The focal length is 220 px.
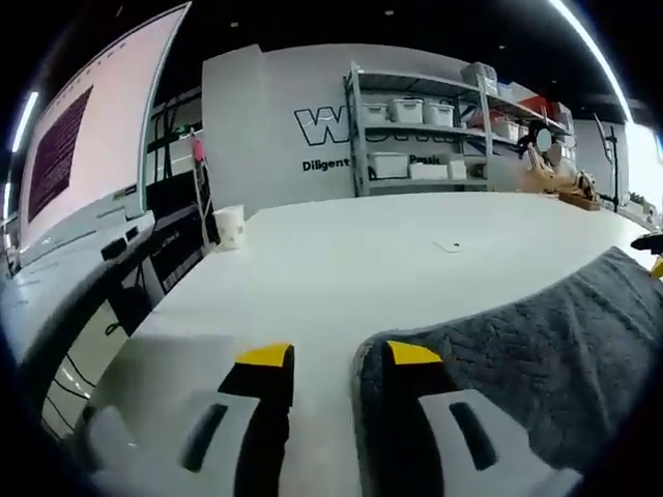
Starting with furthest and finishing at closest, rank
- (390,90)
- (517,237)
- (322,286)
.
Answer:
(390,90) → (517,237) → (322,286)

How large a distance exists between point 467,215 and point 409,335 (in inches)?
18.84

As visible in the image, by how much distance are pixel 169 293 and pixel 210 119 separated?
2563 millimetres

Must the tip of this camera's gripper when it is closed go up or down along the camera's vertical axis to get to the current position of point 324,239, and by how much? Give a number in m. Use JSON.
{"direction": "up", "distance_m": 0.068}

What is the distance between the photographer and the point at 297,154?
2335 mm

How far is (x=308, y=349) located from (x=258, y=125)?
102.64 inches

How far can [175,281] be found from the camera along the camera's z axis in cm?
170.2

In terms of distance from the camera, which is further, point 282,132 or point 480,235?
point 282,132

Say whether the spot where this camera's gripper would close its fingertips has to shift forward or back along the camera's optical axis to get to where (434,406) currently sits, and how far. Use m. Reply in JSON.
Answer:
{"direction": "back", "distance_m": 0.068}

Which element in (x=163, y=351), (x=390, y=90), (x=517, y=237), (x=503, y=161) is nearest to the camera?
(x=163, y=351)

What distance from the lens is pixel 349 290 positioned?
25.0 centimetres

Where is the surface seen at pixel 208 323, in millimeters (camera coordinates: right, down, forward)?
(-141, 83, 203)

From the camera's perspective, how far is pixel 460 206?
615 millimetres

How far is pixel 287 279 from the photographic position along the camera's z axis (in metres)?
0.290

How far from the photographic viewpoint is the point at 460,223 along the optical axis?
1.478 ft

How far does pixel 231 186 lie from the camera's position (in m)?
2.295

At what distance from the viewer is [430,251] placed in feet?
1.081

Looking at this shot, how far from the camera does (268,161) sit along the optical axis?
230.4cm

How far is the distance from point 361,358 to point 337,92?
8.966 feet

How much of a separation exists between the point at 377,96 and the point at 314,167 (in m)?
1.176

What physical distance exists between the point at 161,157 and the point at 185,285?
3.661 metres

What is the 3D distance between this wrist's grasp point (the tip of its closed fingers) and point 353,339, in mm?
61

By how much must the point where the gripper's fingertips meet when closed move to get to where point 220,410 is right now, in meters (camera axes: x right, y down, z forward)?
(-0.040, 0.009, -0.069)

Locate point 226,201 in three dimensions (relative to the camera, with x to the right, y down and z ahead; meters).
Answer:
(-1.304, -0.560, 2.331)

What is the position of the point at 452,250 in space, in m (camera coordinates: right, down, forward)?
(0.189, 0.002, 0.322)

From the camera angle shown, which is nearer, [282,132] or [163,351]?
[163,351]

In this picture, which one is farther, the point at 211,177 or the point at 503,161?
the point at 211,177
